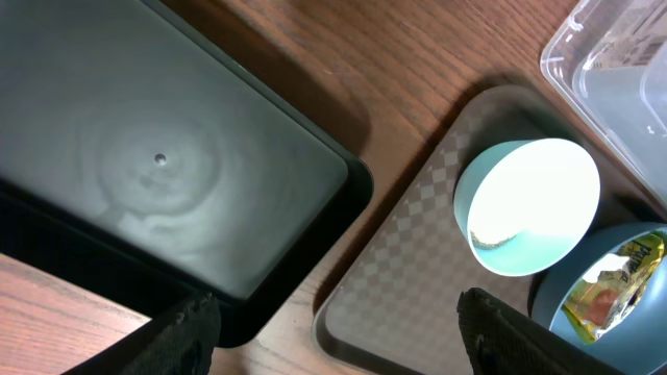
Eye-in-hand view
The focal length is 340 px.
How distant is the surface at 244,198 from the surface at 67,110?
The distance is about 13.3 centimetres.

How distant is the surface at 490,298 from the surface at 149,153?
The distance is about 24.7 centimetres.

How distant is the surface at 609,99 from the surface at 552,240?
The distance is about 13.8 centimetres.

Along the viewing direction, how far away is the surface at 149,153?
That's 24.8 centimetres.

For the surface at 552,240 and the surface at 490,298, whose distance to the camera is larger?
The surface at 552,240, I'd say.

